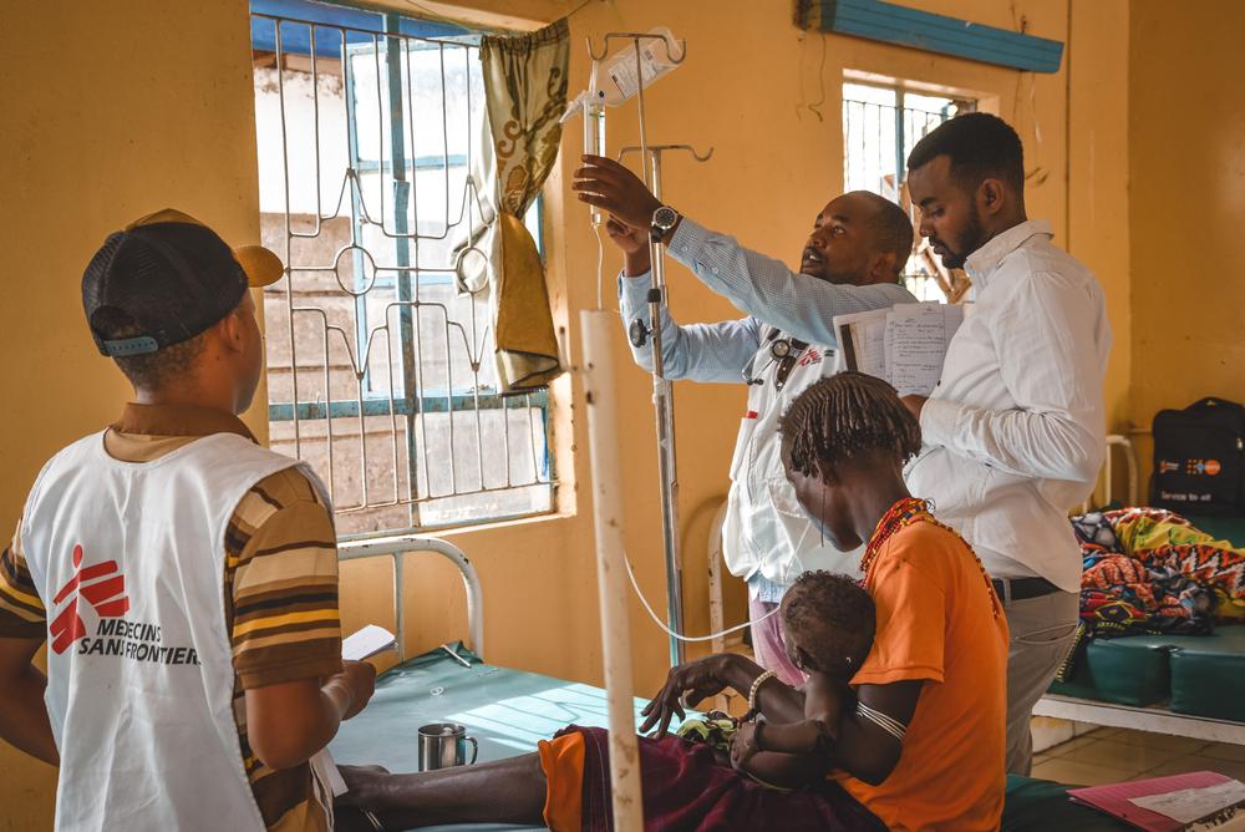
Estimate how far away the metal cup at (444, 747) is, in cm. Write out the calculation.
Edge pixels: (417, 747), (478, 747)
True size: about 11.9 cm
Size in the image = 478 - 417 = 61 px
Focal length: about 1070 px
Distance from the camera = focal length * true size / size in the image = 1070 * 11.9 / 61 = 208.7 cm
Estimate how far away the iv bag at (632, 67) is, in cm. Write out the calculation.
Edge pixels: (593, 96), (679, 39)
True size: about 25.4 cm
Size in the image = sqrt((679 - 593)^2 + (96 - 39)^2) = 103 px
Distance from the camera = focal length * true size / size in the image = 1070 * 25.4 / 103 = 263.9 cm
